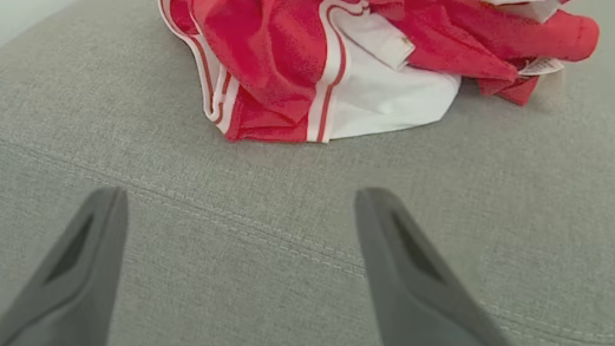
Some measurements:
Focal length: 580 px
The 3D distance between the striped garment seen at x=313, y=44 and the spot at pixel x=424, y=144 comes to 4.1 in.
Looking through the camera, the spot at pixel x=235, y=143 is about 15.1 in away.
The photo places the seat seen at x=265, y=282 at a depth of 14.0 in.
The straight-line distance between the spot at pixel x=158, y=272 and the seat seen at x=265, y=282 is 2.9 in.
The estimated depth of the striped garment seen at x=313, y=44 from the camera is 13.9 in.
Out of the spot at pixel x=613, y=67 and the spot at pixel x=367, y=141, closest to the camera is the spot at pixel x=367, y=141.
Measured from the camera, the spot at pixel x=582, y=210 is 14.6 in away.
